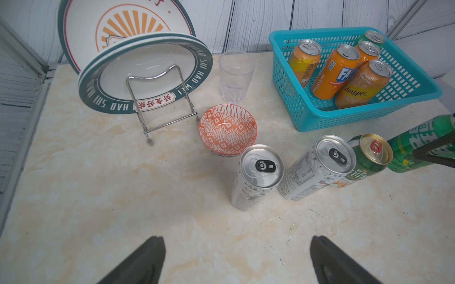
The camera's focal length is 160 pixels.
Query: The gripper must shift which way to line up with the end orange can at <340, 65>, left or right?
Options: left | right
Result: right
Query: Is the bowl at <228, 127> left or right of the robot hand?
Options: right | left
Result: left
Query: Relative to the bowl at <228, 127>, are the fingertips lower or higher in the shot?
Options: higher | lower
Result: lower
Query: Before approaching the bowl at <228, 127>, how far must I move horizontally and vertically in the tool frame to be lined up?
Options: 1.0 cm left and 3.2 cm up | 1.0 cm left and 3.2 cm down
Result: 1.0 cm left and 3.2 cm down
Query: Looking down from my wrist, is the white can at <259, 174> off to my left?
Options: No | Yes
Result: No
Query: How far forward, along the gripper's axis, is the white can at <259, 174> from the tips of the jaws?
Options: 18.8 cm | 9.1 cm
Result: 9.1 cm
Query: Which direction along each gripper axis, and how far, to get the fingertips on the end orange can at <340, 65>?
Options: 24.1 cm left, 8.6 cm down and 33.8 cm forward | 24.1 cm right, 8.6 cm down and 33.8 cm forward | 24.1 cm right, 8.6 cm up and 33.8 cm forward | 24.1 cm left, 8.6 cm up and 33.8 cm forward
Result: 24.1 cm right, 8.6 cm up and 33.8 cm forward
